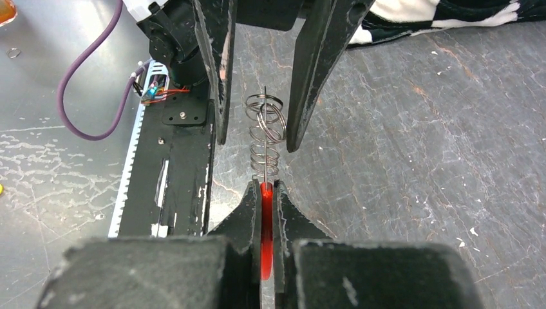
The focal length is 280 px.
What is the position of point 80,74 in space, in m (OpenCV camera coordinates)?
(-0.340, -0.144, 0.492)

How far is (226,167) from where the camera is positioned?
410mm

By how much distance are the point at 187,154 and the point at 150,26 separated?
17.8cm

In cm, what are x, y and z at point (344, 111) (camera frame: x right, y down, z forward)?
(11.6, -7.0, 44.4)

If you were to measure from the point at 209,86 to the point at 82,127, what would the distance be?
21.4cm

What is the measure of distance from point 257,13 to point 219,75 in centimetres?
5.9

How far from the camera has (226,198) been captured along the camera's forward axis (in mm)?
390

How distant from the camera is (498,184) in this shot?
0.386 m

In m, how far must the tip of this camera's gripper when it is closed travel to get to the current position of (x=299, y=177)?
0.253

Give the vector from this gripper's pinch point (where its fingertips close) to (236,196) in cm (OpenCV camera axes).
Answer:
(-4.7, 4.0, 24.1)

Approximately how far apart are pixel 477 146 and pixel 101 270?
19.75 inches

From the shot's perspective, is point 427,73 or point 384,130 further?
point 427,73

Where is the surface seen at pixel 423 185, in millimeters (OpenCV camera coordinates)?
(213, 42, 388)

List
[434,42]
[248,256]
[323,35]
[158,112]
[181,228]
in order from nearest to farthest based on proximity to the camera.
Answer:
[248,256] < [323,35] < [181,228] < [158,112] < [434,42]

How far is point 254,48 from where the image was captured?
51.1cm

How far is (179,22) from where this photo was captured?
354 millimetres

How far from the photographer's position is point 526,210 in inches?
14.52

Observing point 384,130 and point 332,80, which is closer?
point 384,130

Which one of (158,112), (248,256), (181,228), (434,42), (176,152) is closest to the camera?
(248,256)

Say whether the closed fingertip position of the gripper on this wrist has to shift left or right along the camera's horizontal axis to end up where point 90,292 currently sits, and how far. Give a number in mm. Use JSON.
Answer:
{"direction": "left", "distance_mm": 18}

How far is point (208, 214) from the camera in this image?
15.01 inches

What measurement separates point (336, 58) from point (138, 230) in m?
0.348

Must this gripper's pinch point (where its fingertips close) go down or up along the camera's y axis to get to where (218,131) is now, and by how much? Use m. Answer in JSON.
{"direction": "up", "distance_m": 0.030}

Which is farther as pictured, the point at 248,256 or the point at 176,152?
the point at 176,152

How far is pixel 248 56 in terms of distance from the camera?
1.649 feet

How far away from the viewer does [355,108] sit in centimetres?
44.6

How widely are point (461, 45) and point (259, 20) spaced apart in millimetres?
492
